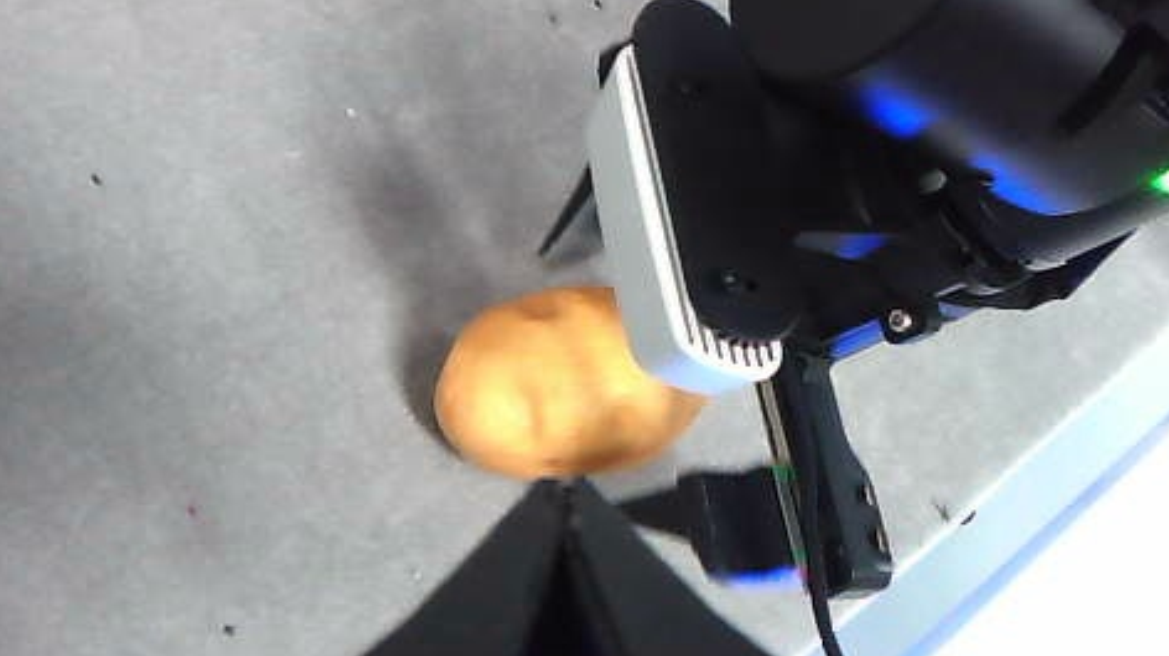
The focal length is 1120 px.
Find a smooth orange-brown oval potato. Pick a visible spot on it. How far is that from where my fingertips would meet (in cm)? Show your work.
Where the fingertips would meet: at (569, 559), depth ~ 12.3 cm
Smooth orange-brown oval potato: at (546, 397), depth ~ 34.1 cm
Forward = object depth - fingertip depth = 34.1 - 12.3 = 21.8 cm
Right of the fingertips ~ -0.6 cm
Down from the fingertips ~ 0.3 cm
Straight-line distance = sqrt(forward**2 + right**2 + down**2) = sqrt(21.8**2 + (-0.6)**2 + 0.3**2) = 21.8 cm
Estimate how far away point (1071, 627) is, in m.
0.44
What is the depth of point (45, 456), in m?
0.32
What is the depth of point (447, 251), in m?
0.40
